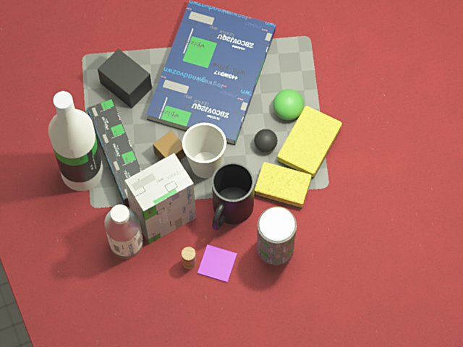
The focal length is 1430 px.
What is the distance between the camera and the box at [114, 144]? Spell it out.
two hundred fifty-six centimetres
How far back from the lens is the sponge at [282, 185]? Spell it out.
two hundred fifty-four centimetres
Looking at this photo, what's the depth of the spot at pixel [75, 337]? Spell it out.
two hundred forty-six centimetres
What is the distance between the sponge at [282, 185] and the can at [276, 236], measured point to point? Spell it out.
sixteen centimetres
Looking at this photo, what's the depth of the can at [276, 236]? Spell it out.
two hundred forty centimetres
